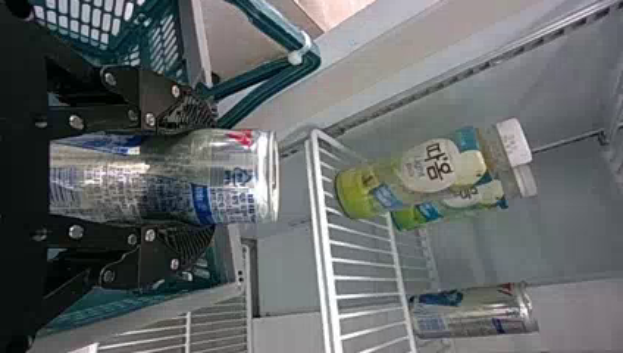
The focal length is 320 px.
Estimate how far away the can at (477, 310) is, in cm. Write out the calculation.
Actual size ≈ 12.7 cm
Edge pixels: (412, 315), (531, 307)
Apparent size = √((531 − 412)² + (315 − 307)²) = 119 px
Depth = focal length × actual size ÷ apparent size = 320 × 12.7 ÷ 119 = 34.2 cm
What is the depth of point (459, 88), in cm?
31.9
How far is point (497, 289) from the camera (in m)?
0.36
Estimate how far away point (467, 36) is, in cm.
25.6
